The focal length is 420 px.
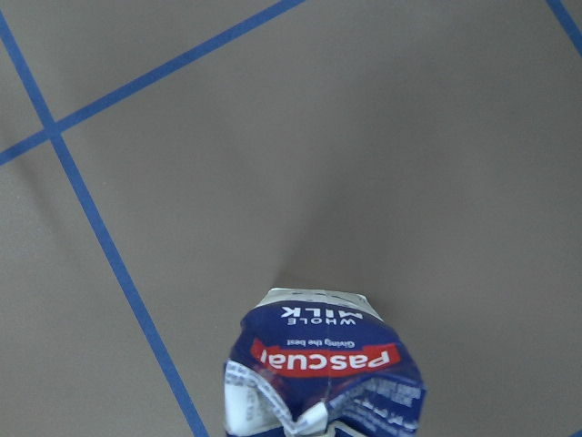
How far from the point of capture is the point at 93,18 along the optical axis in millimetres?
349

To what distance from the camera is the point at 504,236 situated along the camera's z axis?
320 millimetres

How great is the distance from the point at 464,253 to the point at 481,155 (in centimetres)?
7.7

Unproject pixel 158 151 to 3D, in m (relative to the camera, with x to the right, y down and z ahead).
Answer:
(-0.106, -0.055, 0.338)

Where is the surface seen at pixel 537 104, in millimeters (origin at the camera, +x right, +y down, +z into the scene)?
(190, -90, 326)

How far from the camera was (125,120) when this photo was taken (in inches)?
13.44

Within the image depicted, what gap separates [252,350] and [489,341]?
9.14 inches

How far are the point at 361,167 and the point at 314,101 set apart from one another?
6.4cm

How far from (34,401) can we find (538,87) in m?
0.46

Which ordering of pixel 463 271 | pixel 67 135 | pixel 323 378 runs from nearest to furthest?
pixel 323 378
pixel 463 271
pixel 67 135

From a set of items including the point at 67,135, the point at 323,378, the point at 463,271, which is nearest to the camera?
the point at 323,378

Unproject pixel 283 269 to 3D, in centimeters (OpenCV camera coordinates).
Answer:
(-0.6, 3.8, 32.7)

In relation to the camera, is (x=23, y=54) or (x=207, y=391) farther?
(x=23, y=54)

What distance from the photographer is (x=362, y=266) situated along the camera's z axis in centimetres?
32.4

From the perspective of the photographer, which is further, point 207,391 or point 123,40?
point 123,40

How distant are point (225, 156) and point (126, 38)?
0.13 metres

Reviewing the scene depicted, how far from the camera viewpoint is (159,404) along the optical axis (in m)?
0.32

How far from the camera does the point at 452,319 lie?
318 mm

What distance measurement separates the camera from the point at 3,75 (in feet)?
1.15

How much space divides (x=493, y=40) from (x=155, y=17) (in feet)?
0.89

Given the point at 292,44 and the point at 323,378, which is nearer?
the point at 323,378

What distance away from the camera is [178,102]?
1.116ft

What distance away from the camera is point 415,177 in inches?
12.86
